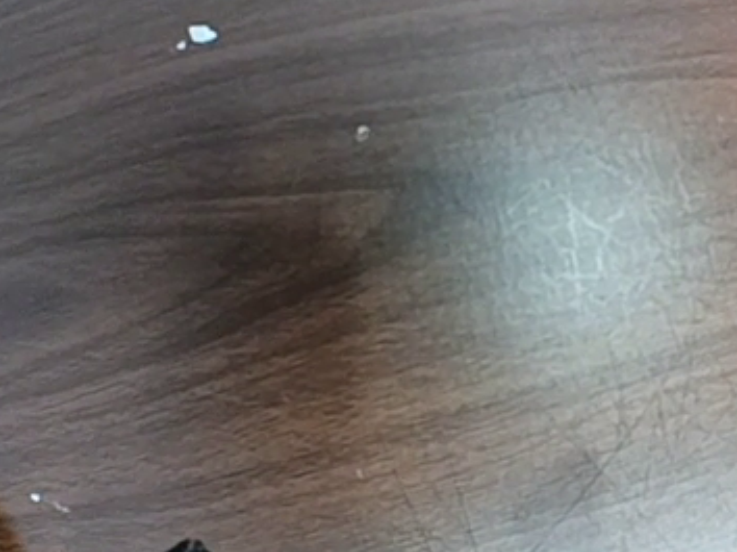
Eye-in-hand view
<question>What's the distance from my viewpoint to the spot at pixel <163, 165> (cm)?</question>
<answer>That's 19 cm.</answer>
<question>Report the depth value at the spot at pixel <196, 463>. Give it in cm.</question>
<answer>Close to 18 cm.</answer>
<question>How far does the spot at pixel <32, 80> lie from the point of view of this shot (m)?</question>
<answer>That's 0.19 m.</answer>
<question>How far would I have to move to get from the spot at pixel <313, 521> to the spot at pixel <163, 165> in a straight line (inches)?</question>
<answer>Roughly 4 in.</answer>
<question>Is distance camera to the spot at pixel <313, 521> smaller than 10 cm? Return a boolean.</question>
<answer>False</answer>
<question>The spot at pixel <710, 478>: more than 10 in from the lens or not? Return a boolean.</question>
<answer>False</answer>
